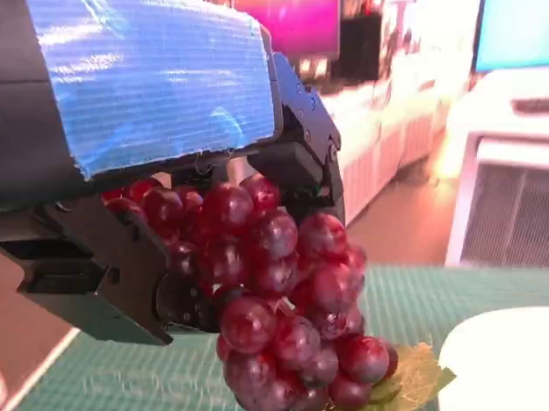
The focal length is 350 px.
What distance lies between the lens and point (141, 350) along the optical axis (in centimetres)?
30.3

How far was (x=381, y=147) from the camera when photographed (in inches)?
79.03

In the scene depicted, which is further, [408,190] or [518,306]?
[408,190]

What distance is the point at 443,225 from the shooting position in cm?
180.5

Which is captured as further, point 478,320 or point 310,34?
point 310,34

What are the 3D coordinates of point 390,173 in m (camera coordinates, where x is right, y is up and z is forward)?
(0.750, 0.207, 2.233)

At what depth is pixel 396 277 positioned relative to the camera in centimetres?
37.9

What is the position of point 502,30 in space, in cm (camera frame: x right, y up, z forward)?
(70.9, 54.4, 106.9)

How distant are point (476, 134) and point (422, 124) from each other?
5.312 ft

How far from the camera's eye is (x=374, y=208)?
2.03 meters

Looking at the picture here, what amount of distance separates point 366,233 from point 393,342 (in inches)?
59.48

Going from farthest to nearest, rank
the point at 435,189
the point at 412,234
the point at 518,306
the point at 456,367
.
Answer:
1. the point at 435,189
2. the point at 412,234
3. the point at 518,306
4. the point at 456,367

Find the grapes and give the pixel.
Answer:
(282, 303)

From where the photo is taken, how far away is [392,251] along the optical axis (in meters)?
1.60

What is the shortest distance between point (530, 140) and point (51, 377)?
3.996ft

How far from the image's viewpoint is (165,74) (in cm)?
5.8

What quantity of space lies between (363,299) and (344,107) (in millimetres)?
1315

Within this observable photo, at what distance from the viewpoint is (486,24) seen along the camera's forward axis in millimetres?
1077
